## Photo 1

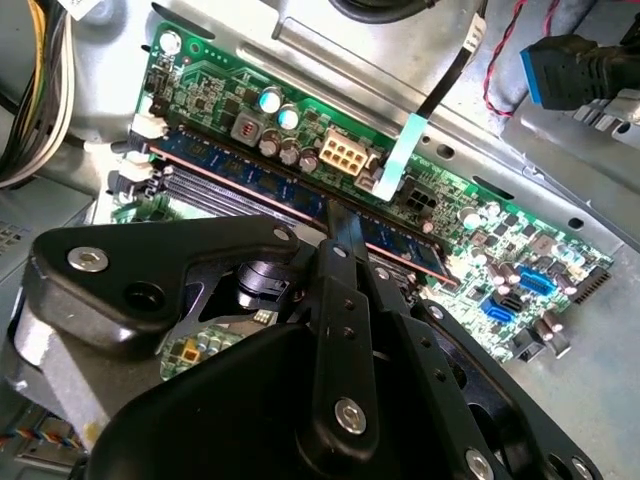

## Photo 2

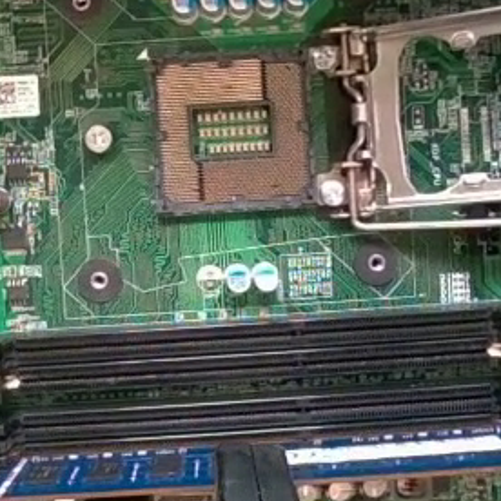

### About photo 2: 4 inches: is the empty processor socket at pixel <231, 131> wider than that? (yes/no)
No

